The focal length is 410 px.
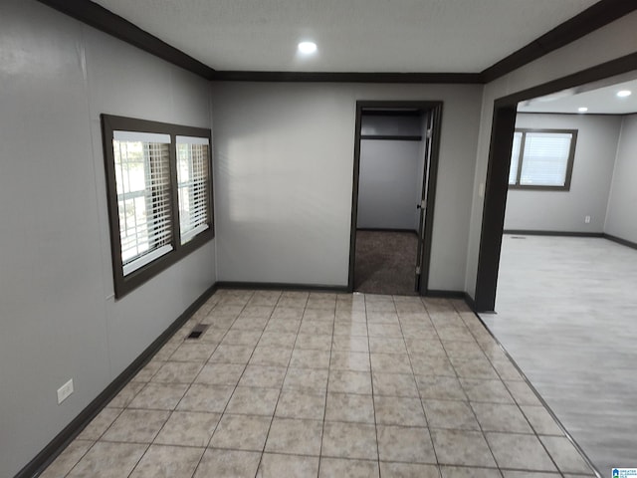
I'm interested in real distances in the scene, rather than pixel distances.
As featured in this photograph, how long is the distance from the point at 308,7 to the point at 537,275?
503 cm

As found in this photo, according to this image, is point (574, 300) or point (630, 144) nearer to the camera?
point (574, 300)

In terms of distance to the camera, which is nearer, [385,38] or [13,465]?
[13,465]

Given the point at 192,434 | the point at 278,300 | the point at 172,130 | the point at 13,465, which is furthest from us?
the point at 278,300

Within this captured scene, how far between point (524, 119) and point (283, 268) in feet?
20.2

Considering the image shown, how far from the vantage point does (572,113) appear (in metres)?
7.85

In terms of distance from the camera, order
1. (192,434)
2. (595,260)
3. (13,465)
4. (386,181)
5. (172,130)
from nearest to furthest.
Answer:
(13,465), (192,434), (172,130), (595,260), (386,181)

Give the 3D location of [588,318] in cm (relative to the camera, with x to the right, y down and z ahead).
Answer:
(286, 84, 432)

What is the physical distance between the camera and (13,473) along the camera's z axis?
1.98 meters

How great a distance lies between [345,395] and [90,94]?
2558mm

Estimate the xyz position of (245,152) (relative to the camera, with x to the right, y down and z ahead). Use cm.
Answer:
(-84, -99, 469)

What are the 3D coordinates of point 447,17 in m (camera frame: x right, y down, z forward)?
(0.79, -1.35, 2.49)

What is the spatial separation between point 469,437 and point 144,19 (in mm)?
3325

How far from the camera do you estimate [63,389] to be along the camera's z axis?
7.58ft

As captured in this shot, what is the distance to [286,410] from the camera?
2688 mm

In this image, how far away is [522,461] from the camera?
2275mm

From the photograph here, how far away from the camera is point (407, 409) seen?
107 inches

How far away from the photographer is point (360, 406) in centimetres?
274

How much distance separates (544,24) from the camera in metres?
2.57

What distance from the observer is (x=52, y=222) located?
2176 millimetres

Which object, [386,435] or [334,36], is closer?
[386,435]

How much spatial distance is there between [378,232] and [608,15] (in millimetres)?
6507

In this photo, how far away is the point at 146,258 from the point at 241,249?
5.68ft
